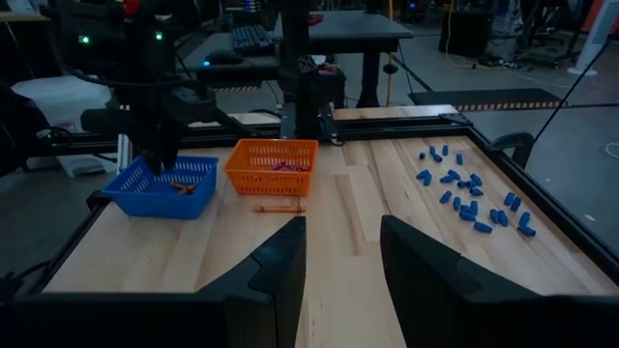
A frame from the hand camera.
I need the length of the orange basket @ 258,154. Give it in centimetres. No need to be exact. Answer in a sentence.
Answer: Measured end to end, the orange basket @ 258,154 is approximately 16 cm.
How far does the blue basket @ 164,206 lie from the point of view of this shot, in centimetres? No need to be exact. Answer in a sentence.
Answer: From the look of it, the blue basket @ 164,206 is 49 cm from the camera.
